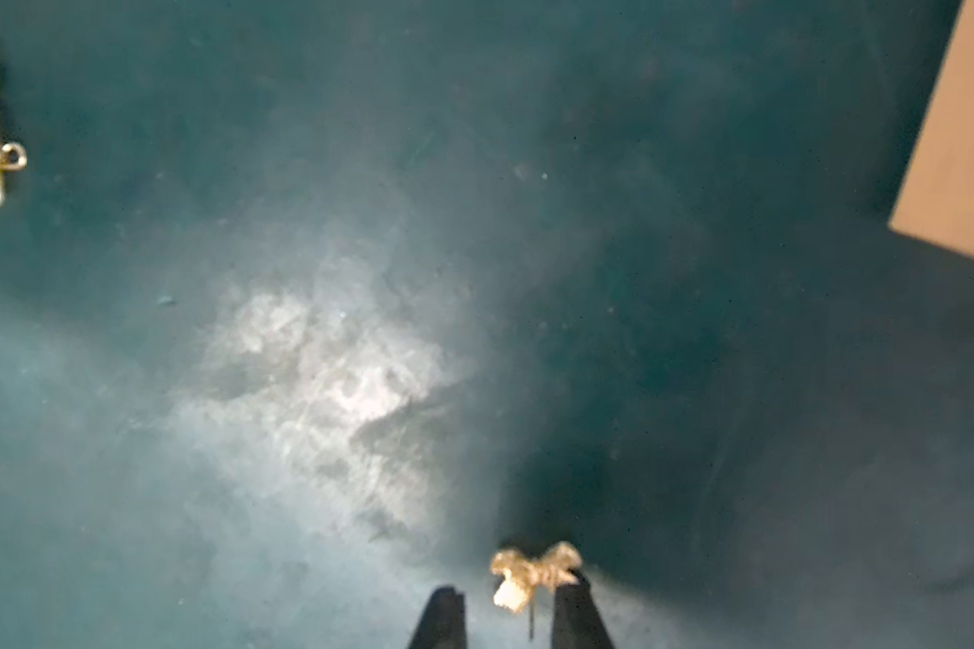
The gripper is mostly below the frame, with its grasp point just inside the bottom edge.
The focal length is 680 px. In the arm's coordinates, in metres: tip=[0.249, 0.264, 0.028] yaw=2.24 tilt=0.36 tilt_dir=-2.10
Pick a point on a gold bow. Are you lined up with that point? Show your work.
Gold bow: pixel (519, 575)
Spot straight below the gripper: (501, 561)
Gap right in the image ≈ 0.003 m
Gap up in the image ≈ -0.001 m
Image right, in the arm's axes = (cos(yaw), sin(yaw)) = (cos(2.24), sin(2.24)) = (-0.620, 0.784)
Image up, in the arm's axes = (-sin(yaw), cos(yaw)) = (-0.784, -0.620)
Move = gap right × image right + gap up × image up = 0.003 × (-0.620, 0.784) + (-0.001) × (-0.784, -0.620) = (-0.001, 0.003) m
Target = tip + move = (0.249, 0.264) + (-0.001, 0.003) = (0.248, 0.267) m
Distance to move = √((-0.001)² + 0.003²) = 0.003 m
Lined up (within 0.02 m)? 0.003 < 0.02, so yes
